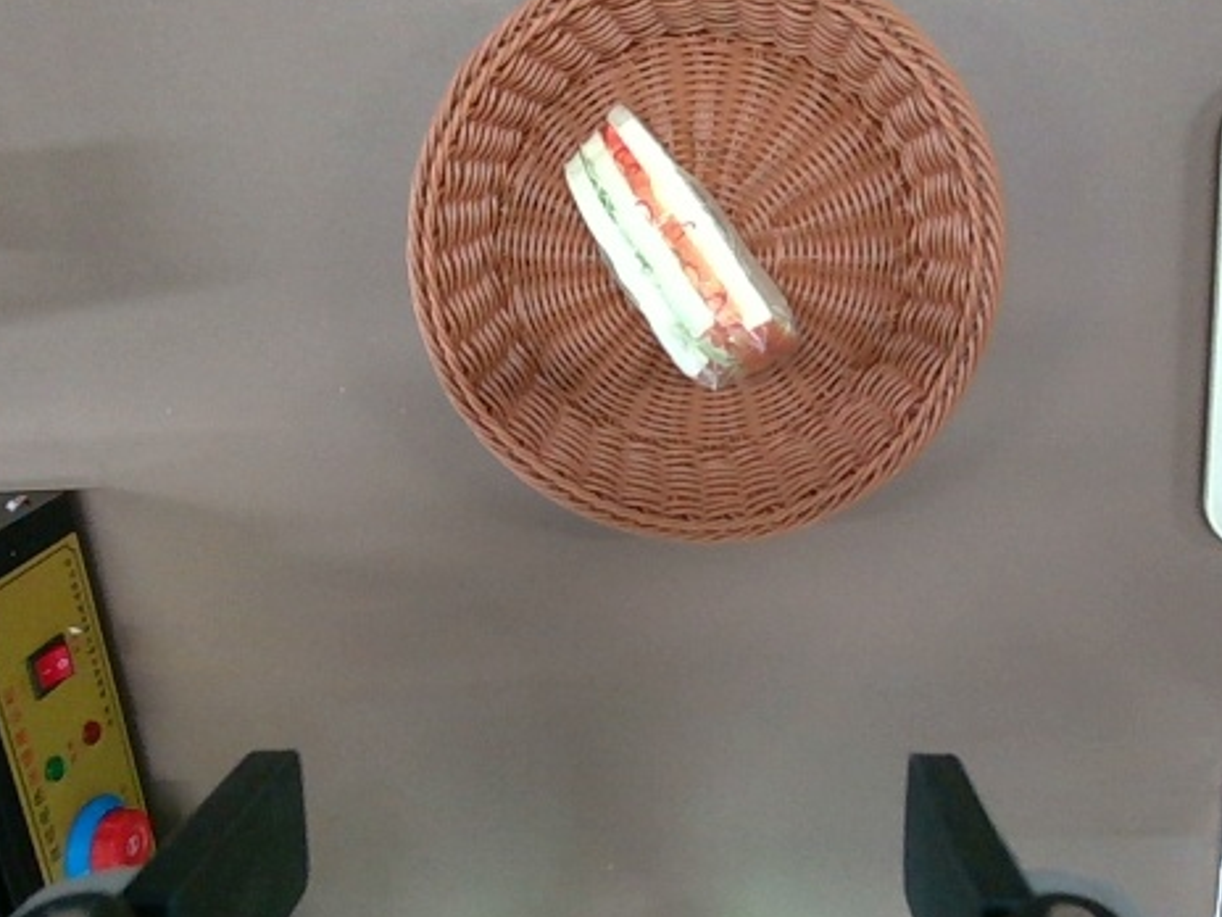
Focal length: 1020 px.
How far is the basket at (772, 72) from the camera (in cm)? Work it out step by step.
Actual size ≈ 28.9 cm
Opposite edges: (409, 239), (1002, 239)
Apparent size = 1002 − 409 = 593 px
Depth = focal length × actual size / apparent size = 1020 × 28.9 / 593 = 49.7 cm
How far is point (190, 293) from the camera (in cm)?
56.9
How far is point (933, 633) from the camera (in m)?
0.619
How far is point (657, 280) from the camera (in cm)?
46.0
